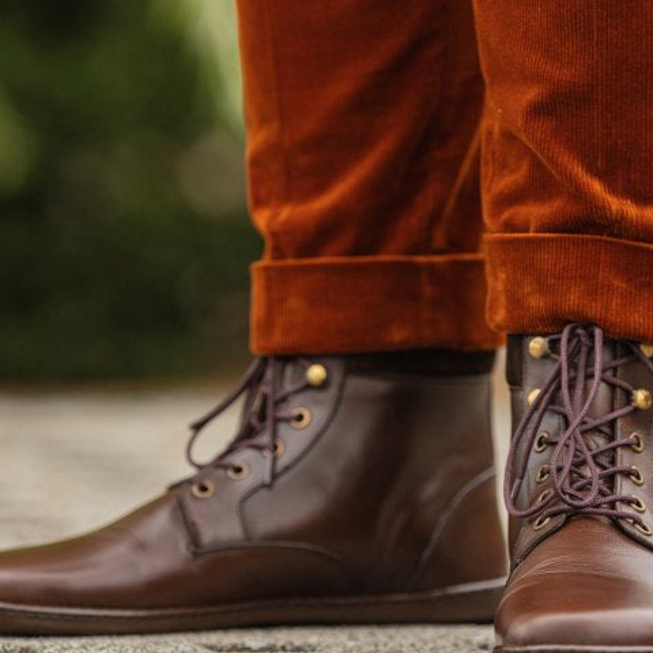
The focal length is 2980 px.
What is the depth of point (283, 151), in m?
1.549
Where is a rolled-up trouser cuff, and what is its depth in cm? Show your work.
Location: (370, 304)
Endpoints: (250, 306), (484, 301)
Size in the image = √((484 − 250)² + (306 − 301)²) = 234 px
Actual size ≈ 12.2 cm
Depth = focal length × actual size / size in the image = 2980 × 12.2 / 234 = 155.4 cm
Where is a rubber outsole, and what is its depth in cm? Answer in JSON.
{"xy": [234, 615], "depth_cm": 155.3}
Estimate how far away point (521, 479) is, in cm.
146.5
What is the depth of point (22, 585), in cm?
151.1
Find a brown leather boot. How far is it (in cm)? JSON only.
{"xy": [290, 516], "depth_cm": 155.3}
